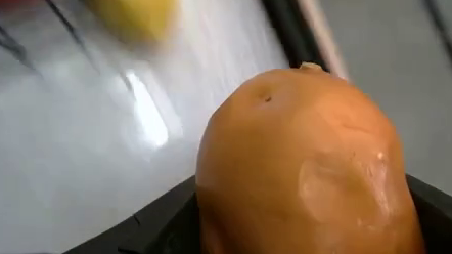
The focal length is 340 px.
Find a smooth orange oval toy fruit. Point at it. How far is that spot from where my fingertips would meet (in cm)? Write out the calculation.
Where the fingertips would meet: at (299, 188), depth ≈ 10.9 cm
Smooth orange oval toy fruit: at (308, 186), depth ≈ 6.8 cm
Forward = object depth - fingertip depth = 6.8 - 10.9 = -4.1 cm
Right of the fingertips ≈ -0.2 cm
Down from the fingertips ≈ -0.7 cm
Total distance = sqrt(forward^2 + right^2 + down^2) = sqrt((-4.1)^2 + (-0.2)^2 + (-0.7)^2) = 4.2 cm
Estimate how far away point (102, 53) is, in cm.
19.3
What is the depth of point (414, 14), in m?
1.412
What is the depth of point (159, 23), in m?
0.187
